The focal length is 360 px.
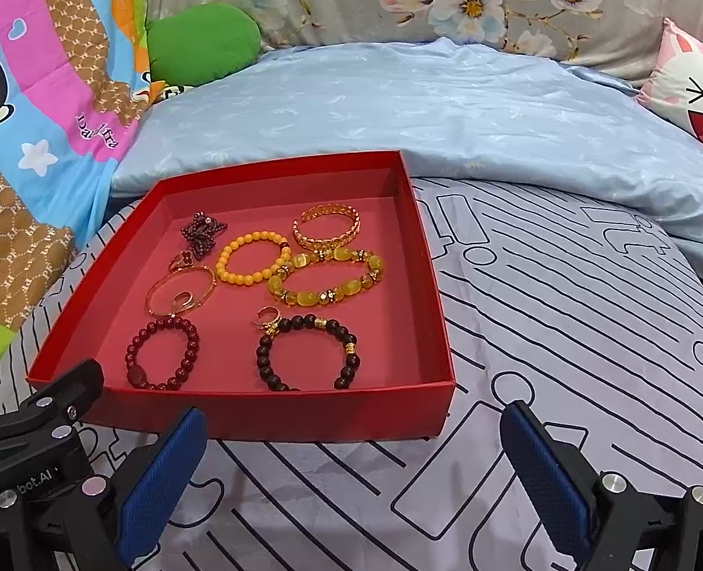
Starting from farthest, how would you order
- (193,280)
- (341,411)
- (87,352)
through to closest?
(193,280) → (87,352) → (341,411)

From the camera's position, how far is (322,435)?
6.42 inches

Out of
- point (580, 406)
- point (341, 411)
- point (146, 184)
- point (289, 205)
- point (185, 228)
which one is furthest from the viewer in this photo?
point (146, 184)

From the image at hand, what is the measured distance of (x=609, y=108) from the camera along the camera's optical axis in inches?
22.06

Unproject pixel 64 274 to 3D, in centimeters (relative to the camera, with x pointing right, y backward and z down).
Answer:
(-30.8, -30.2, -1.7)

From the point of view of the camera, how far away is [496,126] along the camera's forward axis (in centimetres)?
39.8

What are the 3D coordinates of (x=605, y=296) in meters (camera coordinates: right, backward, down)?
(0.190, -0.225, 0.005)

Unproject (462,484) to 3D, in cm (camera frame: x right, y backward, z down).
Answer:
(5.3, -14.7, 9.3)

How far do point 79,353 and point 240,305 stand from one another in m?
0.127

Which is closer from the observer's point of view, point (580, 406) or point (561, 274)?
point (580, 406)

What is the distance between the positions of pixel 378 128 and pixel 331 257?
0.206 metres

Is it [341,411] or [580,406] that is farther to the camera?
[580,406]

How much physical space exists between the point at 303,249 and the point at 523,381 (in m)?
0.190

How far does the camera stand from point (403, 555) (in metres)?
0.126

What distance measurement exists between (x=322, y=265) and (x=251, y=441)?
140 millimetres

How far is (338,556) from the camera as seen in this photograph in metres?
0.128

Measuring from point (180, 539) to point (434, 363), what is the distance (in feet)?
0.514

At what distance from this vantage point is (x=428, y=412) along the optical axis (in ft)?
0.477

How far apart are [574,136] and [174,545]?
574mm

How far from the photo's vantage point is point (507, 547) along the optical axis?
0.121 m

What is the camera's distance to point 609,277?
0.239 meters

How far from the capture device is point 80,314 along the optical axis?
206 mm

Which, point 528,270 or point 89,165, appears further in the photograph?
point 89,165
